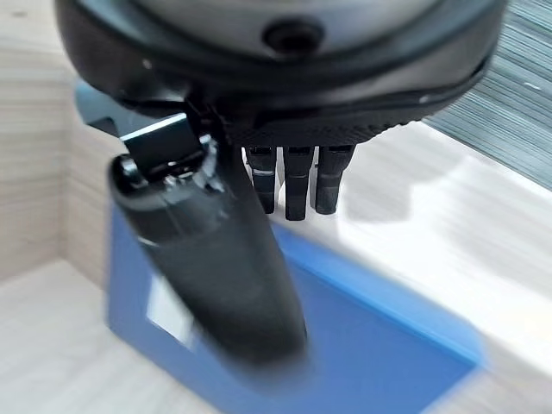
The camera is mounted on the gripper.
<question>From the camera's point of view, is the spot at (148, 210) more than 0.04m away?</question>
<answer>yes</answer>
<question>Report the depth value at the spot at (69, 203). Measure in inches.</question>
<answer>12.6</answer>
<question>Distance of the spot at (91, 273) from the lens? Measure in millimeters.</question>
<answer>357</answer>
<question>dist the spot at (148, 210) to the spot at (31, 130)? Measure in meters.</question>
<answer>0.306</answer>
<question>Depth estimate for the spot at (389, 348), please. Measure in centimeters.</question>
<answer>15.1</answer>
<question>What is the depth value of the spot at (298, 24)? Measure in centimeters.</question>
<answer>4.1</answer>
